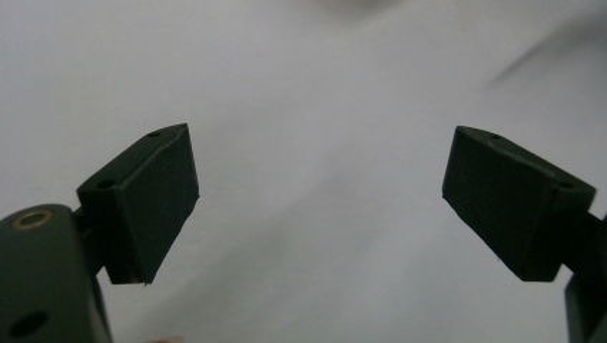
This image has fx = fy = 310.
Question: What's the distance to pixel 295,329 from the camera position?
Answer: 12.6cm

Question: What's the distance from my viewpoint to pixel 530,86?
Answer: 22.8cm

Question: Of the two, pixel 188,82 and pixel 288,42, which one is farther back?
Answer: pixel 288,42

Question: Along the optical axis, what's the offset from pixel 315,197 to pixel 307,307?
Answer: -2.7cm

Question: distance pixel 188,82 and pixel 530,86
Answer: 24.2cm

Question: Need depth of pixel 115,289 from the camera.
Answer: 12.4cm

